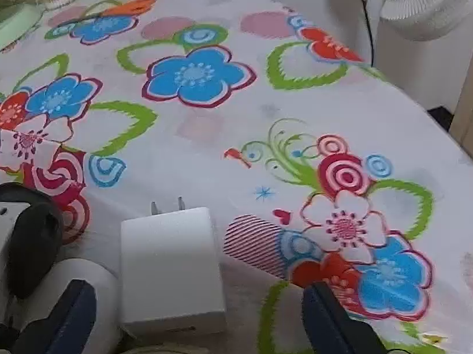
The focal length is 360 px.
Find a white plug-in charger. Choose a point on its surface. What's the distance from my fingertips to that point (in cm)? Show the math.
Where the fingertips would meet: pixel (200, 292), depth ≈ 12.9 cm
White plug-in charger: pixel (170, 259), depth ≈ 13.1 cm
Ahead = object depth − fingertip depth = 13.1 − 12.9 = 0.2 cm
Right of the fingertips ≈ -1.1 cm
Down from the fingertips ≈ -1.2 cm
Straight-line distance = √(ahead² + right² + down²) = √(0.2² + (-1.1)² + (-1.2)²) = 1.6 cm
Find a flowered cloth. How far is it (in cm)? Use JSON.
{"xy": [199, 90], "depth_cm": 23.6}
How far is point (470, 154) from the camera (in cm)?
100.5
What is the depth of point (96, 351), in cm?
12.1
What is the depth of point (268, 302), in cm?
13.6
